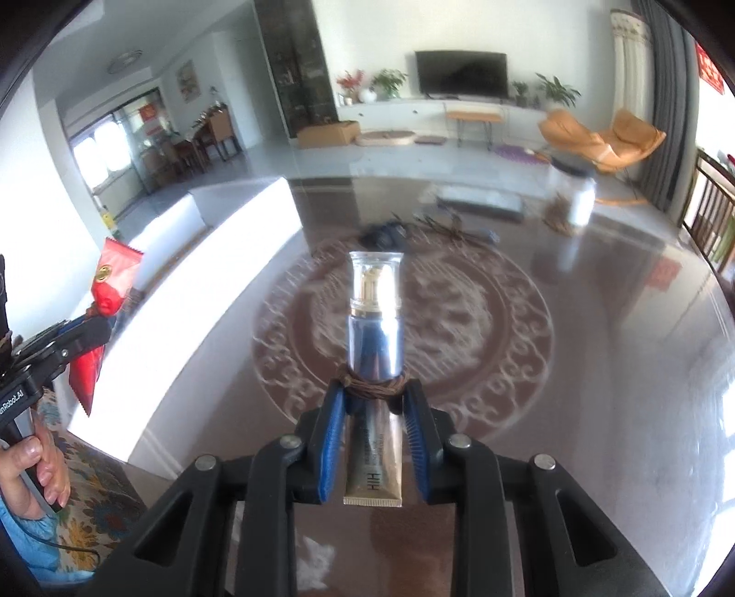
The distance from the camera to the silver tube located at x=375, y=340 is 10.9 cm.
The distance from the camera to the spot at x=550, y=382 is 23.3 cm.
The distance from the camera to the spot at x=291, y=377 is 28.5 cm.
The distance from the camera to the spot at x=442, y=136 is 234.0 cm.
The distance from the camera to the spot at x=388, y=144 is 234.2 cm.
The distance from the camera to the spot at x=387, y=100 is 233.4 cm.
